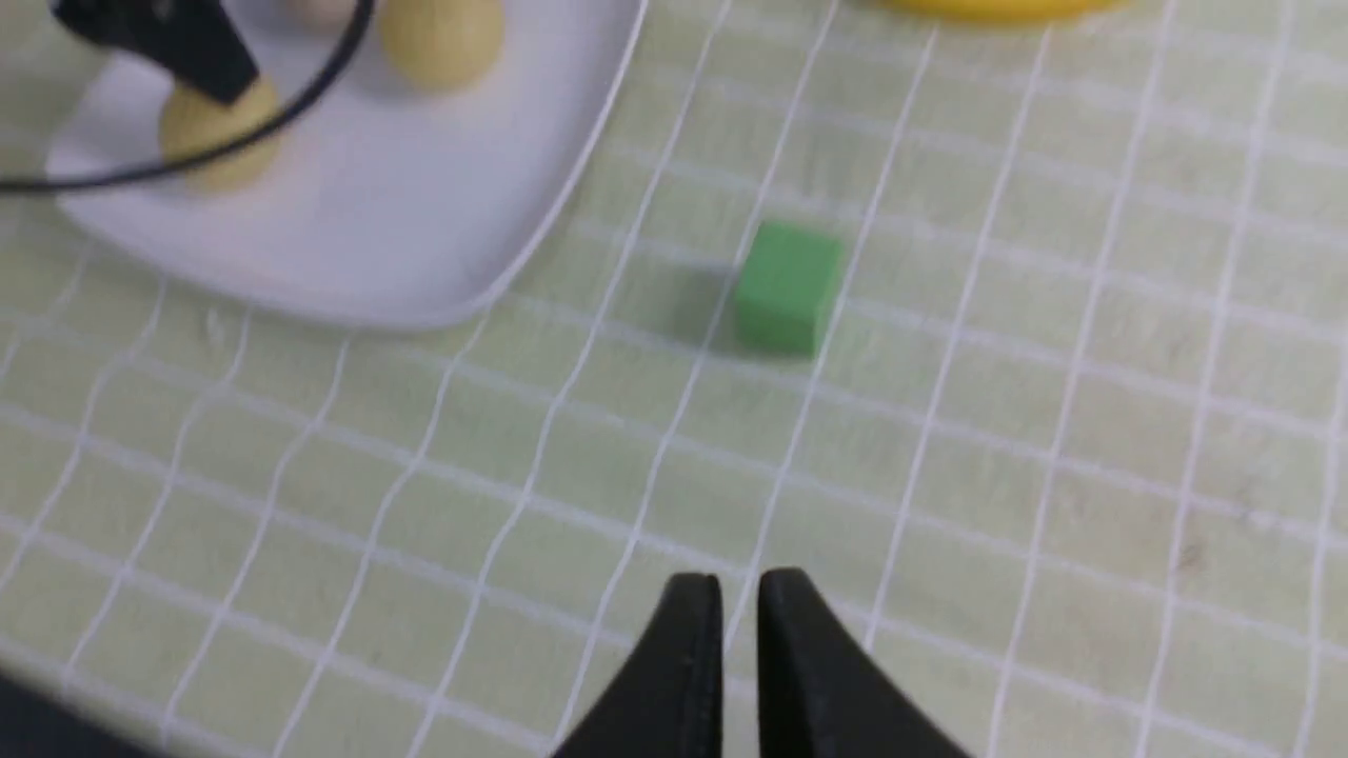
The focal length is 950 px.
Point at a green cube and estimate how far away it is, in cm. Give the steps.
Pixel: (789, 287)
Edges: (766, 354), (802, 227)
Size in pixels = sqrt((802 - 766)^2 + (354 - 227)^2) = 132 px
Actual size ≈ 5.5 cm
Distance = focal length * actual size / size in pixels = 950 * 5.5 / 132 = 39.6 cm
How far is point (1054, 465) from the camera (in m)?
0.37
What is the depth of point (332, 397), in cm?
41.3
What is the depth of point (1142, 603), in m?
0.35
